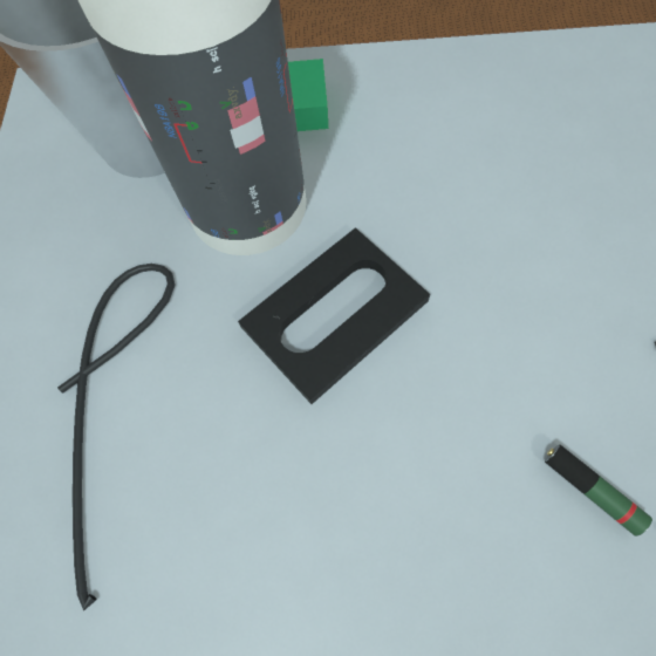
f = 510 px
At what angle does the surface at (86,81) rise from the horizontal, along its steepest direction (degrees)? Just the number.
82

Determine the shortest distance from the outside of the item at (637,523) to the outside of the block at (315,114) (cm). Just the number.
21.6

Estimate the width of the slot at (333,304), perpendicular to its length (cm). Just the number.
2.1

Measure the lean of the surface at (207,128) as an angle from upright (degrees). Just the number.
0

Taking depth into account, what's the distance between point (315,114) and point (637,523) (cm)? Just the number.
25.9

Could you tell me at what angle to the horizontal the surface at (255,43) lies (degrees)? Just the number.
90

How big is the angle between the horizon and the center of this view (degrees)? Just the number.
67

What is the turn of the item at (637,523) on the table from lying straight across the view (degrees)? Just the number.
43

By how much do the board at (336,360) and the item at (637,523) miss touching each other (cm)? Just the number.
8.7

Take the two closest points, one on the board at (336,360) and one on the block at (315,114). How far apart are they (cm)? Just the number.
7.8

